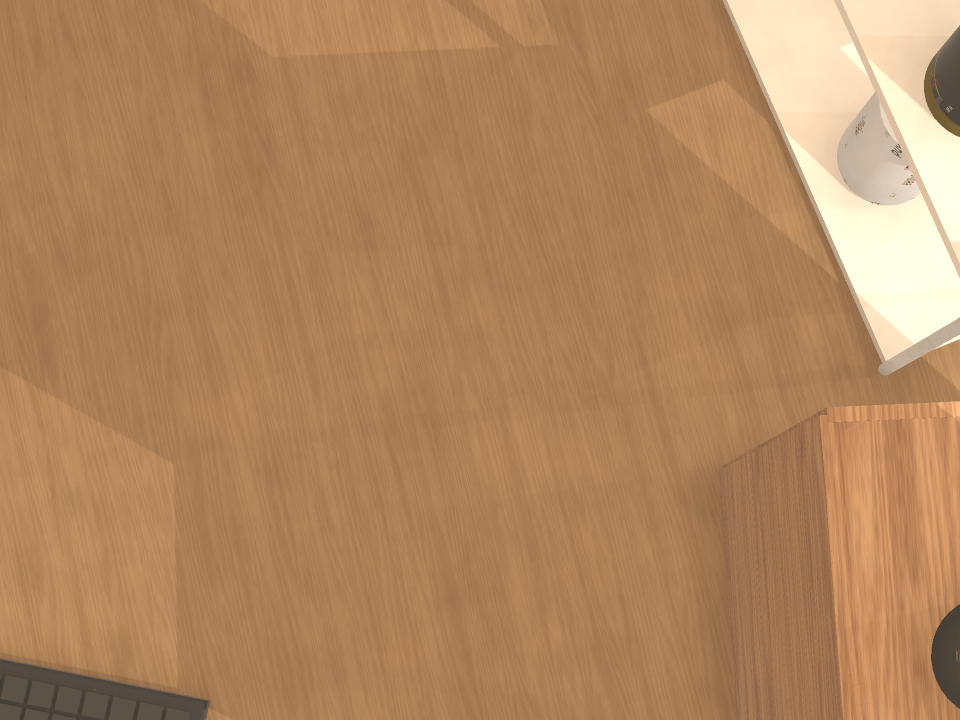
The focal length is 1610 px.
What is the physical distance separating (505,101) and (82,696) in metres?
0.520

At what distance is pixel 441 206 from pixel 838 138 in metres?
0.294

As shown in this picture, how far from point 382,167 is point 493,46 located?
0.404ft

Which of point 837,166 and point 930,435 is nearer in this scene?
point 930,435

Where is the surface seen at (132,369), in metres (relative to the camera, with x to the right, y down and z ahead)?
(-0.250, 0.007, 1.159)

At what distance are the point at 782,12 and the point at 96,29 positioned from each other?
0.508 meters

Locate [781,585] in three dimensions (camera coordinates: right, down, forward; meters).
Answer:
(0.175, 0.131, 0.934)

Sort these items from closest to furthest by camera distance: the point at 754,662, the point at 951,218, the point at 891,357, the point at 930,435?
the point at 930,435, the point at 951,218, the point at 754,662, the point at 891,357

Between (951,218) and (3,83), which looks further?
(3,83)

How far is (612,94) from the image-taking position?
1.191 m

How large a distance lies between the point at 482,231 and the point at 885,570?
0.468 m

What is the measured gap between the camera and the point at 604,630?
1.132m

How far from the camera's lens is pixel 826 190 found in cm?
117.0

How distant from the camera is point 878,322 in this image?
1155 millimetres

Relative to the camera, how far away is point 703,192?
3.872 feet

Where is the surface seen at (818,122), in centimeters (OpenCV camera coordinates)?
(24.7, -17.3, 117.7)

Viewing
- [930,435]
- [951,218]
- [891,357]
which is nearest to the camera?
[930,435]

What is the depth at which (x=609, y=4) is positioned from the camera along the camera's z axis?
1.201 meters

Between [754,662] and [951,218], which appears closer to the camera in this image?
[951,218]

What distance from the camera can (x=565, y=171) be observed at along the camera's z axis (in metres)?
1.182

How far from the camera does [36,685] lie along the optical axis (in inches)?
43.66

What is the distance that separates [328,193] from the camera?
3.869 feet

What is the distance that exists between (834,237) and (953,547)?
0.405m
